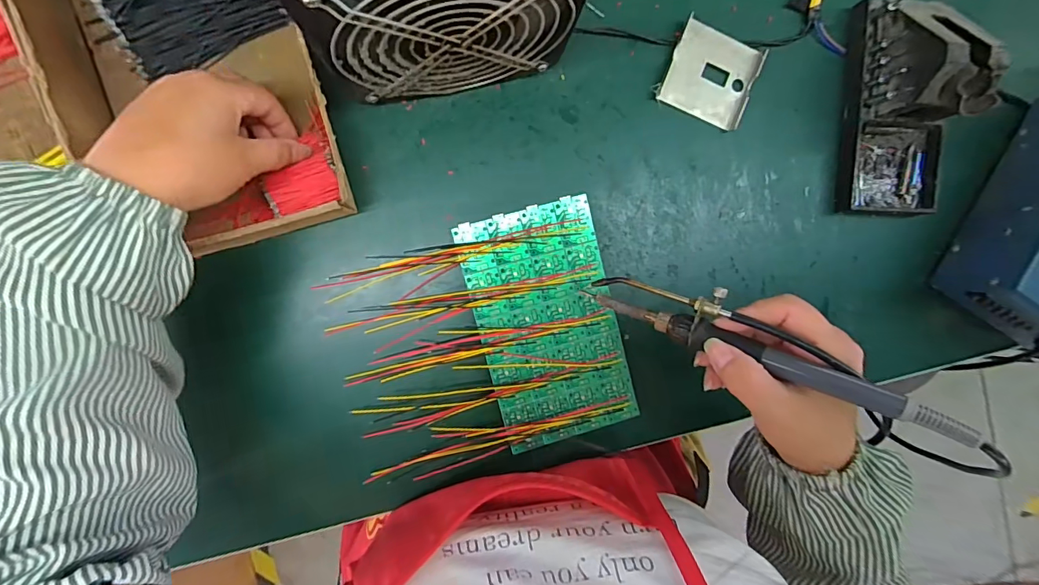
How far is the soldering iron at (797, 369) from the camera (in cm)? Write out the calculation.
Opposite edges: (596, 279), (1011, 474)
Real size parallel to the image plane ≈ 26.4 cm
Size in pixels = √((1011 - 596)² + (474 - 279)²) = 459 px
Focal length ≈ 460 px
Depth = focal length · real size / size in pixels = 460 · 26.4 / 459 = 26.5 cm
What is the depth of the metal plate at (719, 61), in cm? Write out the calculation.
Opposite edges: (729, 36), (692, 116)
Real size parallel to the image plane ≈ 6.8 cm
Size in pixels = √((729 - 692)² + (116 - 36)²) = 88 px
Depth = focal length · real size / size in pixels = 460 · 6.8 / 88 = 35.5 cm
